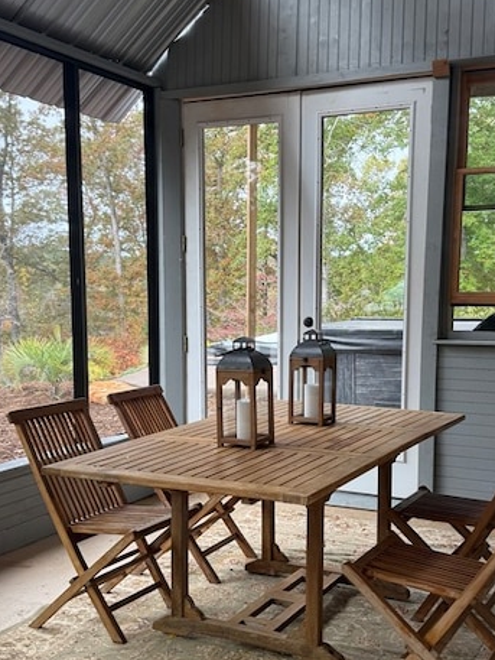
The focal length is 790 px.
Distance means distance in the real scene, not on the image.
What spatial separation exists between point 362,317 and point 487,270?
0.85 m

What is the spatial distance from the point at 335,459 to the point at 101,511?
1.21 metres

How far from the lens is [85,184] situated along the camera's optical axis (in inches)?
204

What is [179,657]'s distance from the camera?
116 inches

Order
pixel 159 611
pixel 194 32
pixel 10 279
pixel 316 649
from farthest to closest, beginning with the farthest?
pixel 194 32 > pixel 10 279 > pixel 159 611 > pixel 316 649

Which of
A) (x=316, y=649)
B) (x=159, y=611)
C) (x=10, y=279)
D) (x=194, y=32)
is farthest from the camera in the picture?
(x=194, y=32)

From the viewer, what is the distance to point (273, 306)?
18.1ft

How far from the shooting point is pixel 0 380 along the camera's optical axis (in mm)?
4490

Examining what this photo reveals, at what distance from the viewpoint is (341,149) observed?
5.28 meters

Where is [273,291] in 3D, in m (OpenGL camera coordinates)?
(0.18, 0.26, -5.52)

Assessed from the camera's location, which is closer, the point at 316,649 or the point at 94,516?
the point at 316,649

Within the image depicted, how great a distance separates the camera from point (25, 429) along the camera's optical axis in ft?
10.8

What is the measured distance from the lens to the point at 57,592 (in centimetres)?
371

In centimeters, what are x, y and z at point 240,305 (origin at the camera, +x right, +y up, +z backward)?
(-5, 17, -566)

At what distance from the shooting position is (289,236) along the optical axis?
5.44m

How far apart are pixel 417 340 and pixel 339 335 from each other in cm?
55

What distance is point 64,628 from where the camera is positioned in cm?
327

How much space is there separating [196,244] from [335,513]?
2151 millimetres

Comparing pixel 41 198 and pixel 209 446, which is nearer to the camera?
pixel 209 446

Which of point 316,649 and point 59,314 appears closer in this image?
point 316,649

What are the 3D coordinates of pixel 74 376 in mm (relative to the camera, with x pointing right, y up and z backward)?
(-1088, -297, -5011)

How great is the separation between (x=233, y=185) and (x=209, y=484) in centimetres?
343

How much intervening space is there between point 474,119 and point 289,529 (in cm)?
272
